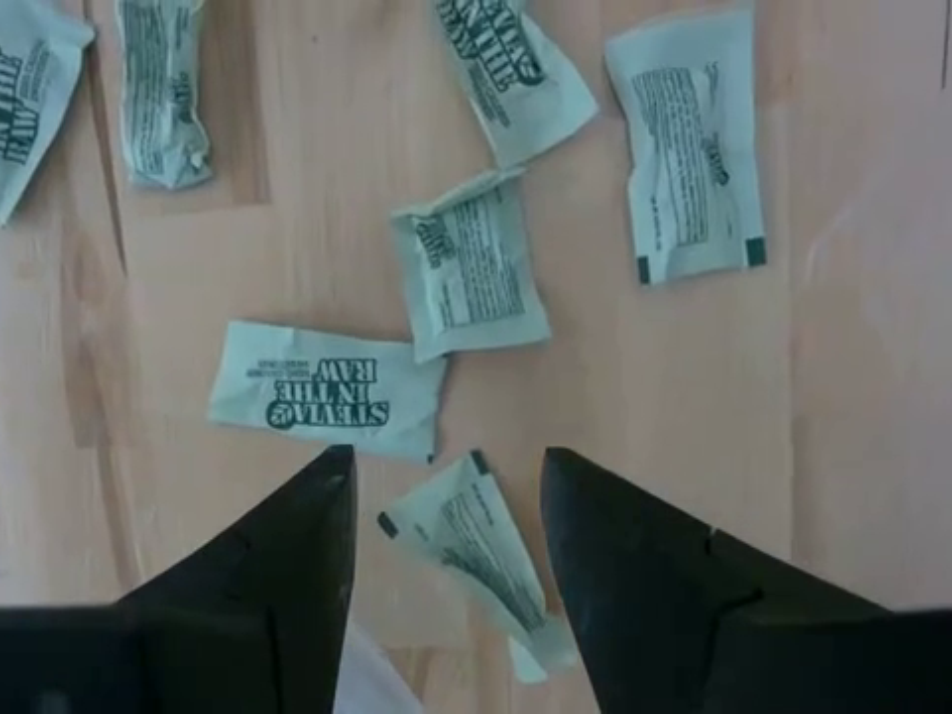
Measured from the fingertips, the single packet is 0.071 m away.
